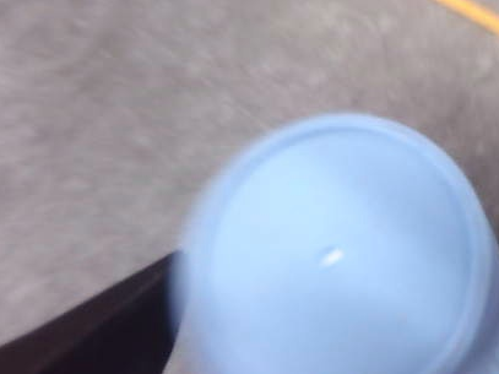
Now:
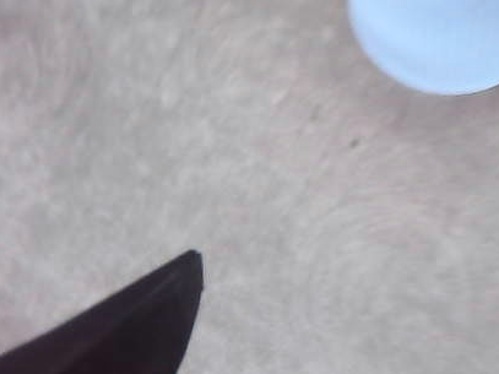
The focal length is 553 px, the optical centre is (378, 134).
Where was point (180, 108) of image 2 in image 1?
[206, 79]
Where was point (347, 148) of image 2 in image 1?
hidden
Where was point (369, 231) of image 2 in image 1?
hidden
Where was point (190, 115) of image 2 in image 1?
[215, 88]
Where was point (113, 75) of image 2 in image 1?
[143, 40]
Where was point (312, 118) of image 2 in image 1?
[353, 103]
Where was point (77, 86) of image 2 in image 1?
[101, 47]
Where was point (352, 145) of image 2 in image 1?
hidden
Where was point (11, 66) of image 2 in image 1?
[38, 22]
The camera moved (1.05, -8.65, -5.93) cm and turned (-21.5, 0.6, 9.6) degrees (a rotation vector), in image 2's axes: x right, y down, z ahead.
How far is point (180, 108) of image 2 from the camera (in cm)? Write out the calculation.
Same point in image 1: (206, 79)
Lens distortion: small
With the camera's turn undone = (206, 79) rotated by (21.5, -0.6, -9.6) degrees = (155, -114)
Shift in y = -114 − 108 = -222 px
Pixels from centre = -114 − 134 = -248 px
Depth = (focal length × move down − pixels from centre × move ahead) / shift = (553 × (-8.65) − (-248) × (-5.93)) / (-222) = (-4783.45 − 1470.64) / (-222) = -6254.09 / (-222) = 28.2 cm
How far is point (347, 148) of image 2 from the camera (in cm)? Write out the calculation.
Same point in image 1: hidden, so can't triangulate
Depth ≈ 26.9 cm
